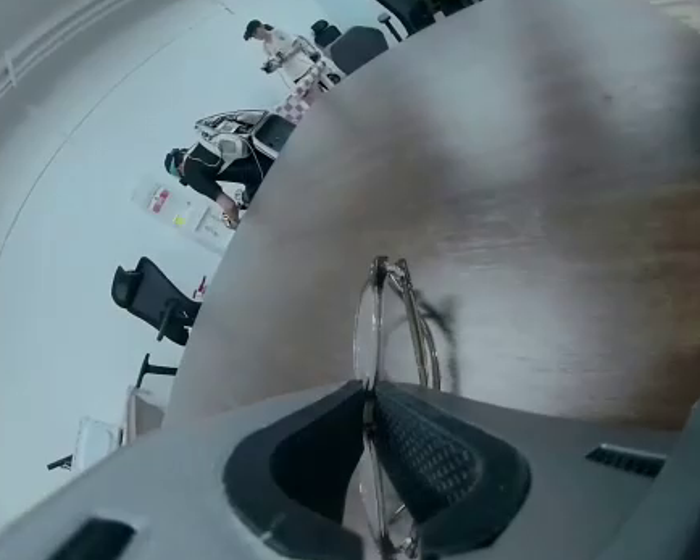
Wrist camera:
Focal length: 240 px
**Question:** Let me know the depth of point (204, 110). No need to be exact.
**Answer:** Approximately 1.80 m

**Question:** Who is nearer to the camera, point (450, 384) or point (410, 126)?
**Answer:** Point (450, 384)

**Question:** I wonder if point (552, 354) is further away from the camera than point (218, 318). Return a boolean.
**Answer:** False

